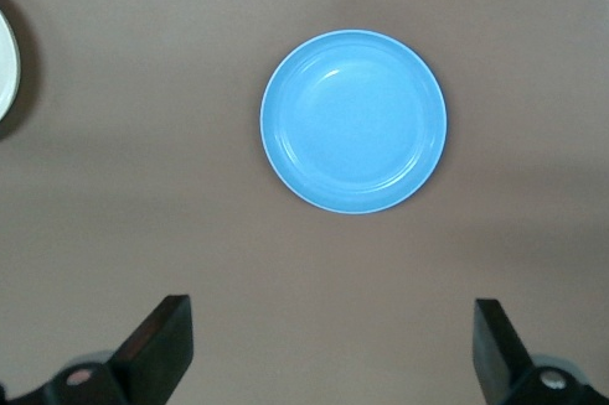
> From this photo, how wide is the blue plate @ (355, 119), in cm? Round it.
About 20 cm
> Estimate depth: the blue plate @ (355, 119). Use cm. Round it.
About 53 cm
